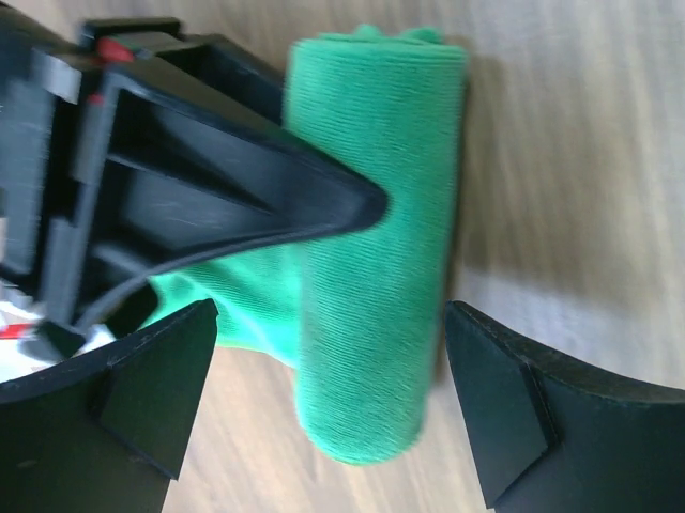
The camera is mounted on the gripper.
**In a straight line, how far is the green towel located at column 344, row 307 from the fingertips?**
0.4 inches

